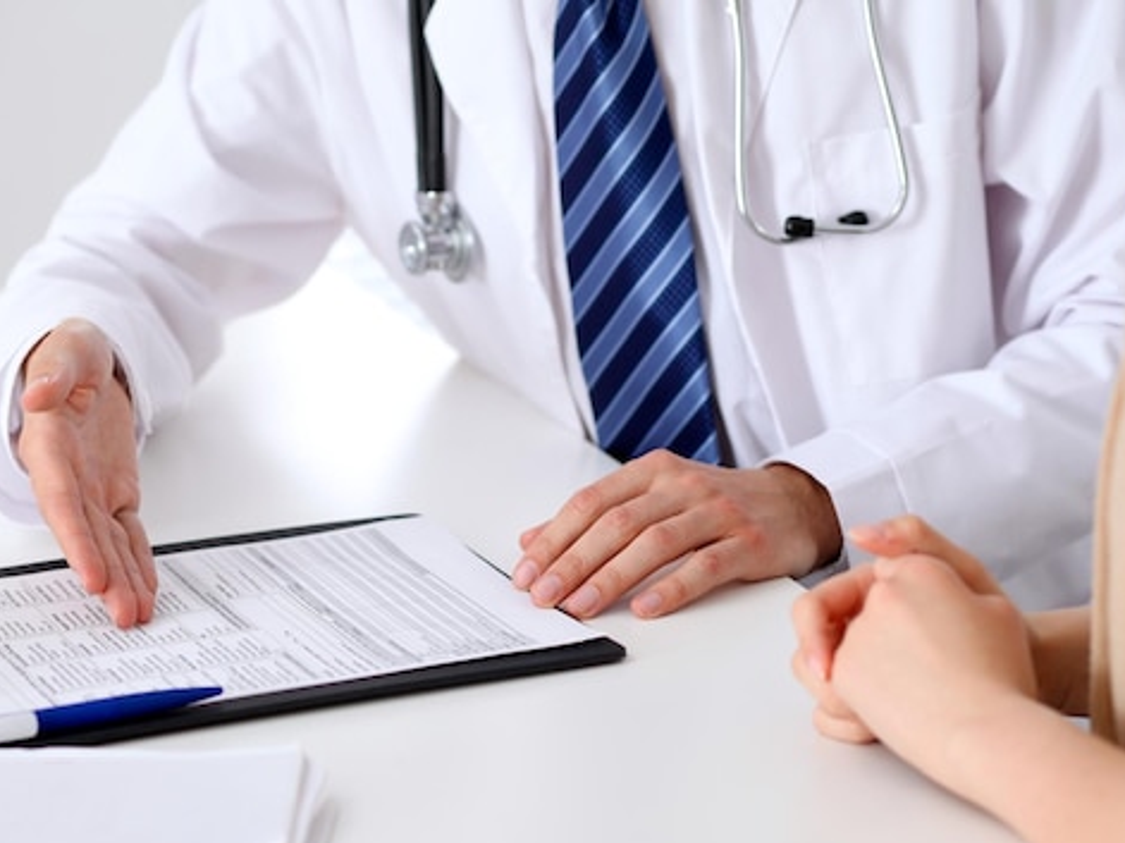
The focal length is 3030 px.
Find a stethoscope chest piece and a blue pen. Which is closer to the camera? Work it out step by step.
Stethoscope chest piece: pixel (438, 237), depth ≈ 168.2 cm
Blue pen: pixel (53, 720), depth ≈ 117.9 cm
Compare the depths: 117.9 < 168.2
Closer: blue pen
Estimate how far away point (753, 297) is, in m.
1.588
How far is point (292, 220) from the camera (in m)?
1.787
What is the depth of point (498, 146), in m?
1.626
